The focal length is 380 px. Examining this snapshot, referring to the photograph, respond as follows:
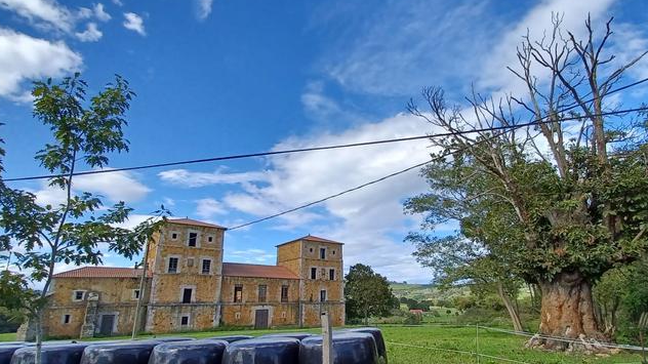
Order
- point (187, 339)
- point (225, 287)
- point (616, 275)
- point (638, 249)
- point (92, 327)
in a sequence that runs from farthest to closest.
point (225, 287), point (92, 327), point (616, 275), point (638, 249), point (187, 339)

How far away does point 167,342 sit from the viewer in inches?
226

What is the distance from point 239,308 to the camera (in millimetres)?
36357

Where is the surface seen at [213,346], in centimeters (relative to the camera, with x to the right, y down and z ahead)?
(-163, 245, 570)

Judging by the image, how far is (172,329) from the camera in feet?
108

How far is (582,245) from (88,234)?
1292 centimetres

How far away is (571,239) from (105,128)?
41.8ft

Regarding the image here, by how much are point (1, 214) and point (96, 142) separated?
1199mm

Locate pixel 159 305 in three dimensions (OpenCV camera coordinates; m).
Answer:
(-13.88, 10.48, 32.62)

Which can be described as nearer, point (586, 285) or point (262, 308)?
point (586, 285)

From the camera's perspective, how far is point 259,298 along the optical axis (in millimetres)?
37625

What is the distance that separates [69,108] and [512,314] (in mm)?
23087

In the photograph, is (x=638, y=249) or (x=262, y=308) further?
(x=262, y=308)

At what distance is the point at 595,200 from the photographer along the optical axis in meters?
12.3

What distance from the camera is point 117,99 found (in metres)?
4.77

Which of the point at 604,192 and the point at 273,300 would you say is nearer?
the point at 604,192

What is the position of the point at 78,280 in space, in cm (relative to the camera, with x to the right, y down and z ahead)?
(-1945, 789, 3087)

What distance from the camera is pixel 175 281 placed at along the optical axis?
3395cm

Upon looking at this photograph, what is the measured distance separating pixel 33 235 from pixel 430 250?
2037 cm

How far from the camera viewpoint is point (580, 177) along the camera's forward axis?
1276 cm

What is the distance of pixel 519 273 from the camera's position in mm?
12953

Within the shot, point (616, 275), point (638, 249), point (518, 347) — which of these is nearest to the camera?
point (638, 249)

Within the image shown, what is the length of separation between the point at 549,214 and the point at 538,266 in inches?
70.8
